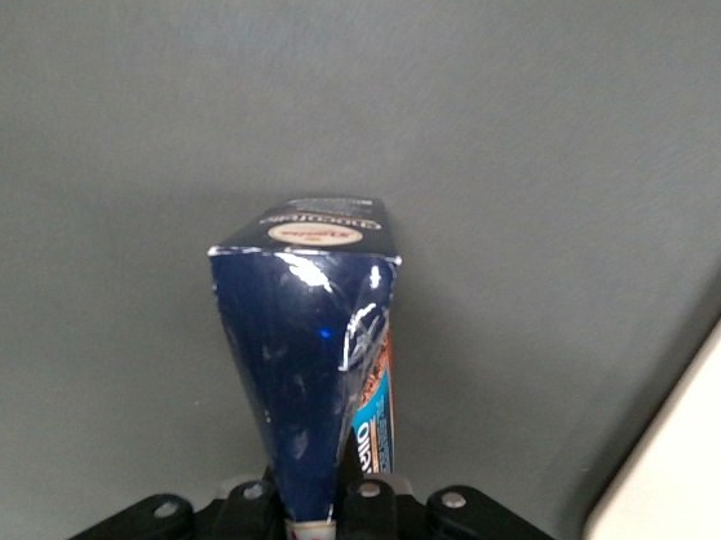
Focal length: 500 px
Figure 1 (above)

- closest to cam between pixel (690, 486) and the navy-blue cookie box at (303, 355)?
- the navy-blue cookie box at (303, 355)
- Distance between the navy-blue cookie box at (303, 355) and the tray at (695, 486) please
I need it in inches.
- about 8.5 inches
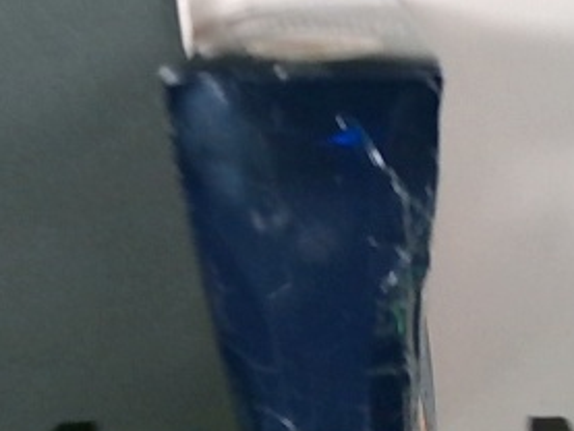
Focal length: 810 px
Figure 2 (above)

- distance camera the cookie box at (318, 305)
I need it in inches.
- about 5.7 inches
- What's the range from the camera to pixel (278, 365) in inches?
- about 5.9 inches
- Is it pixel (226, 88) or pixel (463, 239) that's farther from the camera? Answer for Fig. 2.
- pixel (463, 239)
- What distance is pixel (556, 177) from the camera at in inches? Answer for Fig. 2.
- about 7.2 inches
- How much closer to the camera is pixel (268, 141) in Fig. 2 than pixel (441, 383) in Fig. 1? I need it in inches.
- 4.3 inches
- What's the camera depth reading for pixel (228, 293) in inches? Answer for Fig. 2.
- about 5.8 inches
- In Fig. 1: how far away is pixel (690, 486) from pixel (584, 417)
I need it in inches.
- about 2.0 inches
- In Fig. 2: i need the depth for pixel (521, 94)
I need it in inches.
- about 6.9 inches
